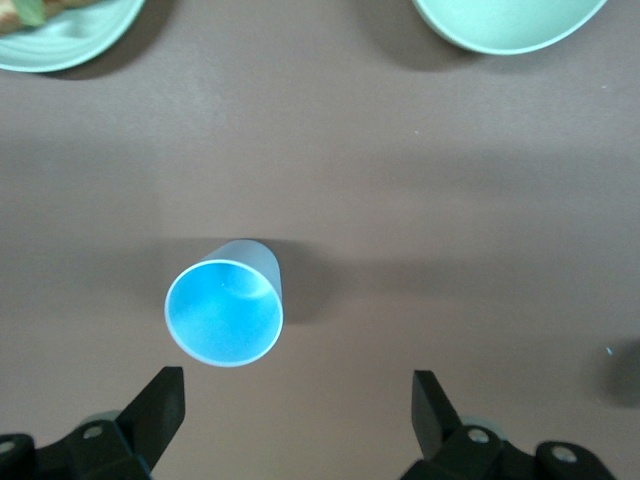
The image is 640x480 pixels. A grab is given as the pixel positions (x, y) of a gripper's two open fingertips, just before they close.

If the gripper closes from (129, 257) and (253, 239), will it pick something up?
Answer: No

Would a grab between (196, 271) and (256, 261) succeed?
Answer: No

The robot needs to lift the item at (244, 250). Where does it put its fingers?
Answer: [[175, 270], [288, 323]]

